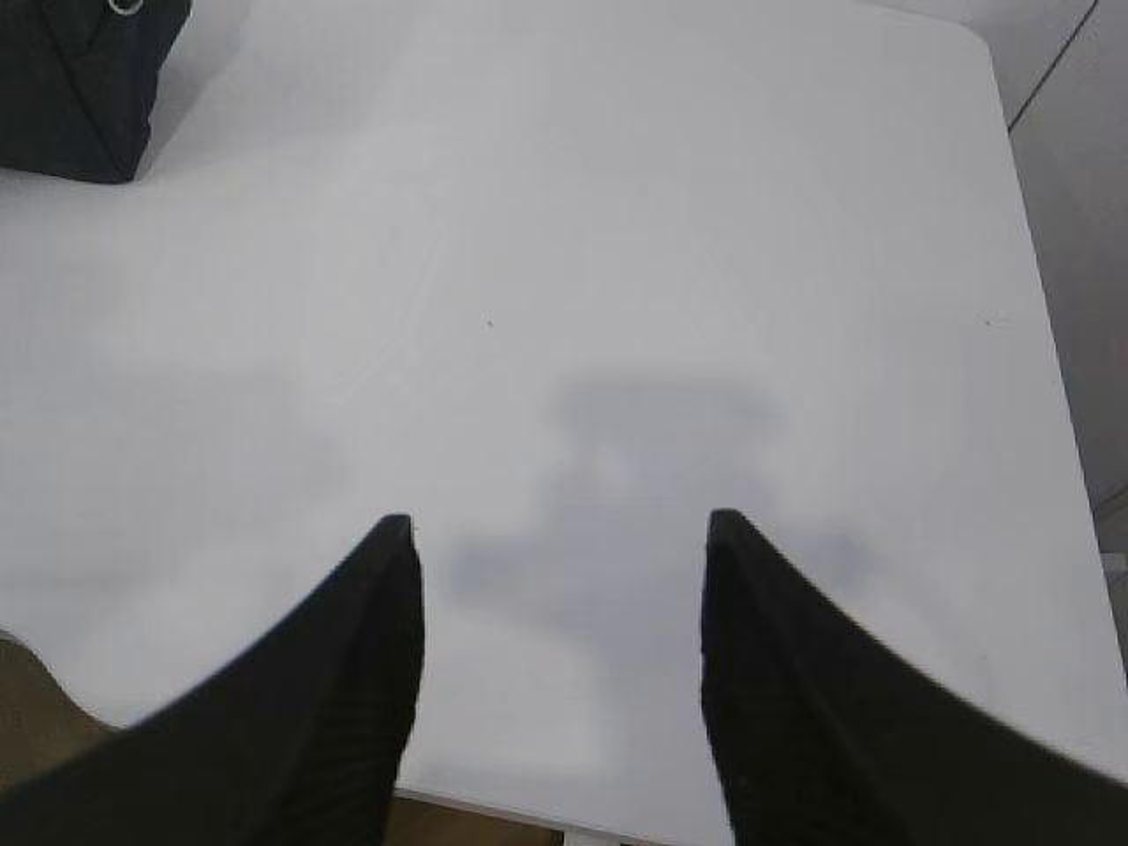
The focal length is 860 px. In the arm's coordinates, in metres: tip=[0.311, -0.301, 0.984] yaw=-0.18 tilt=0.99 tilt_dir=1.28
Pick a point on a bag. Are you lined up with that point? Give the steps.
Bag: at (80, 60)
Where the gripper would land if it went straight down: (450, 793)
Offset right in the picture ~ -0.183 m
Offset up in the picture ~ 0.291 m
Picture right, in the arm's axes = (cos(yaw), sin(yaw)) = (cos(-0.18), sin(-0.18)) = (0.984, -0.179)
Picture up, in the arm's axes = (-sin(yaw), cos(yaw)) = (0.179, 0.984)
Move = offset right * picture right + offset up * picture up = -0.183 * (0.984, -0.179) + 0.291 * (0.179, 0.984) = (-0.128, 0.319) m
Goal = tip + move = (0.311, -0.301) + (-0.128, 0.319) = (0.183, 0.018) m
Length of the move = sqrt((-0.128)**2 + 0.319**2) = 0.344 m
Lined up (within 0.02 m)? 0.344 >= 0.02, so no
